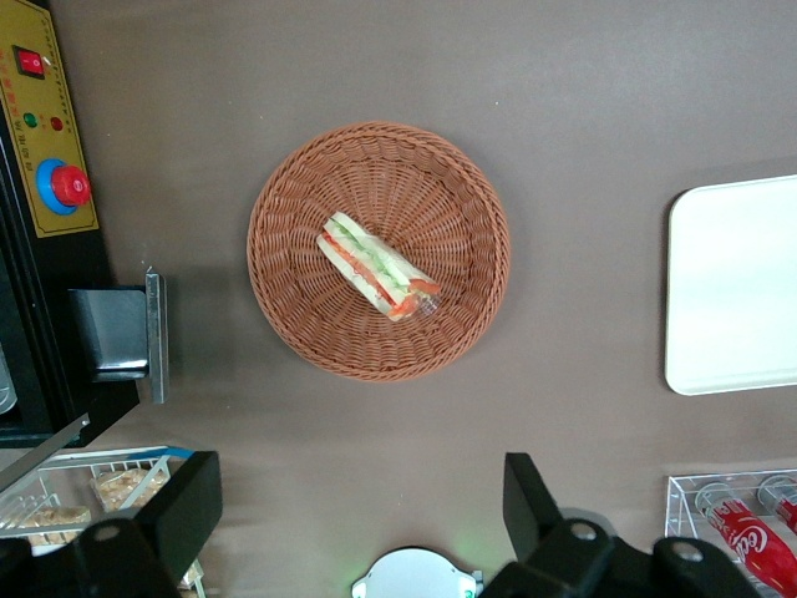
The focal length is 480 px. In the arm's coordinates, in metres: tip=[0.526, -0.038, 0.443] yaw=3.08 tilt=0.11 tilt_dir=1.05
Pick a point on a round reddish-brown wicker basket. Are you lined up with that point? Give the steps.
Round reddish-brown wicker basket: pixel (299, 332)
Spot straight below the gripper: (403, 269)
Error right in the image: about -0.129 m
Error up in the image: about -0.087 m
Image right, in the arm's axes = (cos(yaw), sin(yaw)) = (cos(3.08), sin(3.08)) = (-0.998, 0.062)
Image up, in the arm's axes = (-sin(yaw), cos(yaw)) = (-0.062, -0.998)
Move = error right * image right + error up * image up = -0.129 * (-0.998, 0.062) + (-0.087) * (-0.062, -0.998) = (0.134, 0.079) m
New position = tip + move = (0.526, -0.038) + (0.134, 0.079) = (0.660, 0.041) m
Length of the move = sqrt(0.134^2 + 0.079^2) = 0.156 m
Lined up (within 0.02 m)? 0.156 >= 0.02, so no
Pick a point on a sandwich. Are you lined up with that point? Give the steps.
Sandwich: pixel (377, 265)
Spot straight below the gripper: (403, 269)
Error right in the image: about -0.026 m
Error up in the image: about 0.003 m
Image right, in the arm's axes = (cos(yaw), sin(yaw)) = (cos(3.08), sin(3.08)) = (-0.998, 0.062)
Image up, in the arm's axes = (-sin(yaw), cos(yaw)) = (-0.062, -0.998)
Move = error right * image right + error up * image up = -0.026 * (-0.998, 0.062) + 0.003 * (-0.062, -0.998) = (0.026, -0.005) m
New position = tip + move = (0.526, -0.038) + (0.026, -0.005) = (0.552, -0.043) m
Length of the move = sqrt(0.026^2 + (-0.005)^2) = 0.026 m
Lined up (within 0.02 m)? 0.026 >= 0.02, so no
